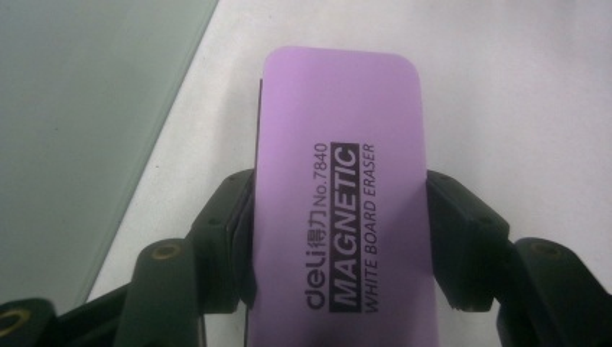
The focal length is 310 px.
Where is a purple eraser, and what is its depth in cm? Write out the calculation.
Location: (342, 256)
Opposite edges: (256, 197), (425, 197)
Size in the image = 425 − 256 = 169 px
Real size ≈ 4.3 cm
Distance = focal length × real size ÷ size in the image = 310 × 4.3 ÷ 169 = 7.9 cm
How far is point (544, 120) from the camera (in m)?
0.135
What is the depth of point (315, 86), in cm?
8.3
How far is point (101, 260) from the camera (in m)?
0.105
